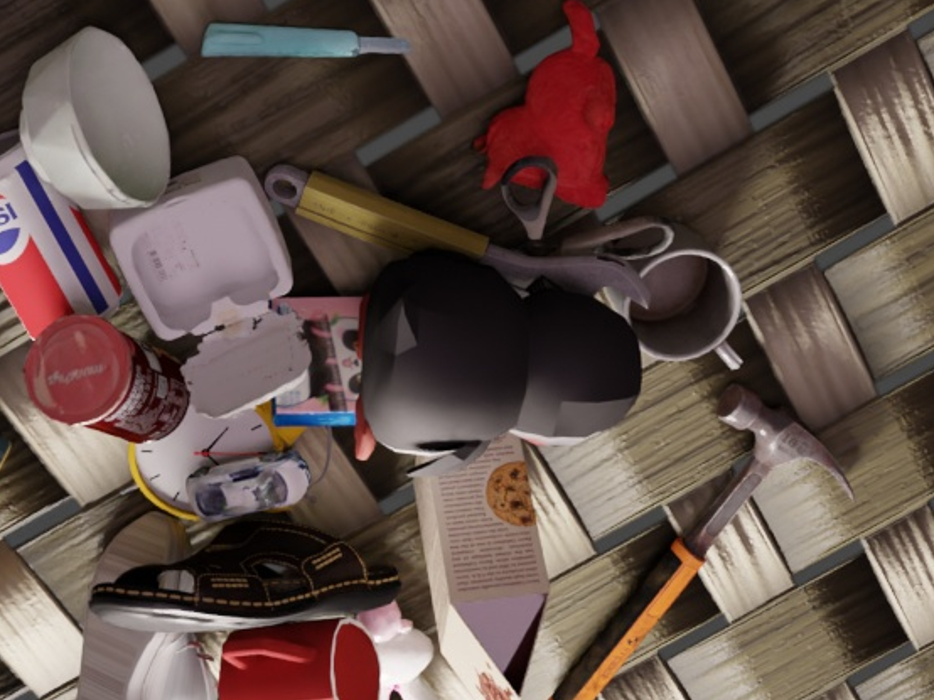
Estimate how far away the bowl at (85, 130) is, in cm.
98.6
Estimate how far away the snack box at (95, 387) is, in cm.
102.6
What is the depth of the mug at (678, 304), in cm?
110.5
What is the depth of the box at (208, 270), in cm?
103.1
